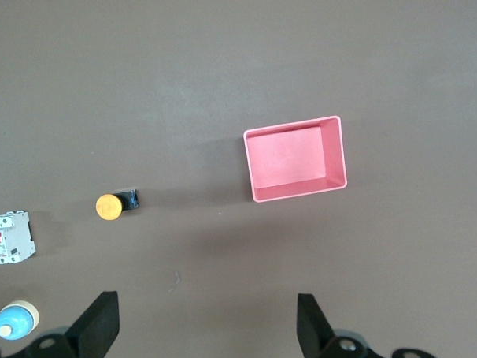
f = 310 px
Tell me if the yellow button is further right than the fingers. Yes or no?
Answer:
no
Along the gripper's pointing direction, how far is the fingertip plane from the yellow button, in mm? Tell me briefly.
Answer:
274 mm ahead.
